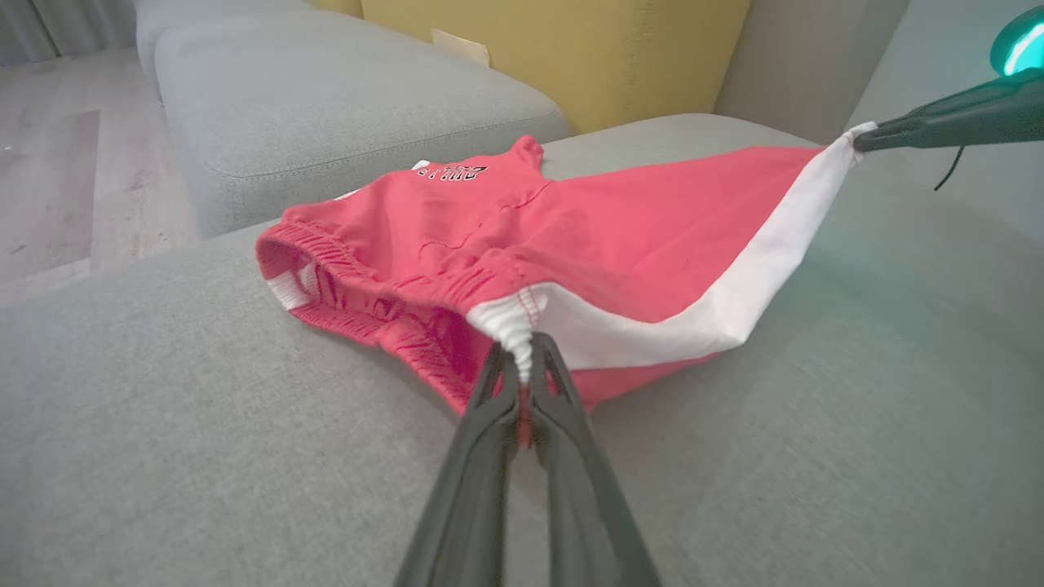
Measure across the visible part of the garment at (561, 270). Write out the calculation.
Real size ~ 28.1 cm
Endpoints: (269, 286), (801, 258)
Apparent size = sqrt((801 - 269)**2 + (286 - 258)**2) = 533 px
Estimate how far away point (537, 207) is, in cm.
26.5
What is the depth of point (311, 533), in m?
0.139
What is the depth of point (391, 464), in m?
0.159
